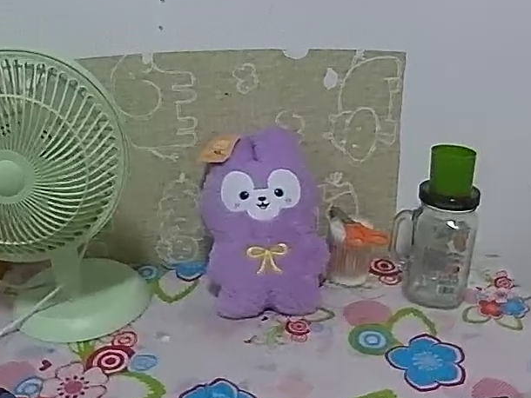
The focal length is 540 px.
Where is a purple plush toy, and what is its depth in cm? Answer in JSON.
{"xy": [265, 237], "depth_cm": 58.8}
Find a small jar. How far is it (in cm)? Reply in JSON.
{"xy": [354, 255], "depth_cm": 64.4}
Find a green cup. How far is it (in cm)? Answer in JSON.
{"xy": [453, 170], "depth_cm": 54.3}
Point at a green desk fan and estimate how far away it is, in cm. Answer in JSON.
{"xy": [28, 189], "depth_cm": 45.0}
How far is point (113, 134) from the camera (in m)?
0.47
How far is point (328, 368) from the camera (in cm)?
52.0
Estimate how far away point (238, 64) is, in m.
0.63
